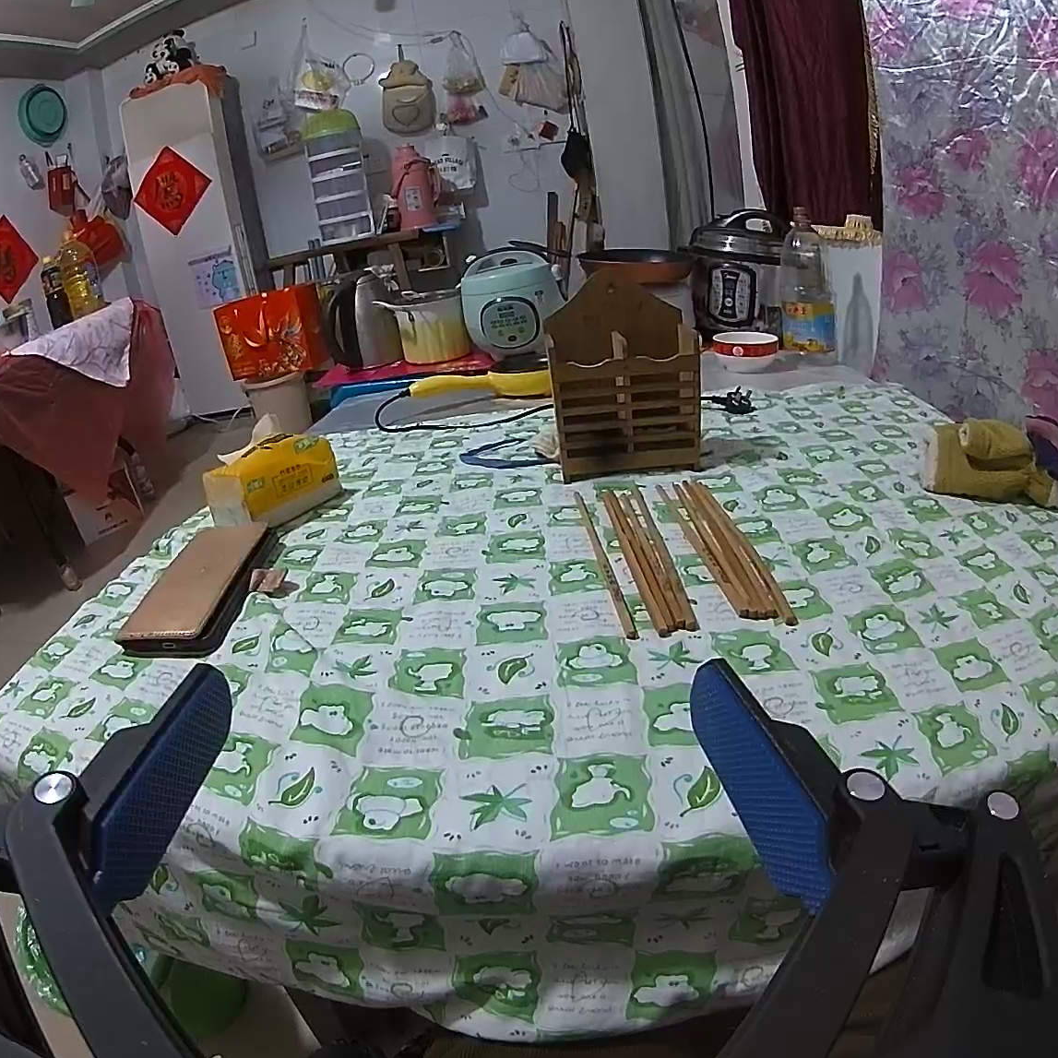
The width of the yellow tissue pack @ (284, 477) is 9 centimetres.
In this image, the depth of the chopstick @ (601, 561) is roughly 40 centimetres.
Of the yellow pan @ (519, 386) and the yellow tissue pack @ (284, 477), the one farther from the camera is the yellow pan.
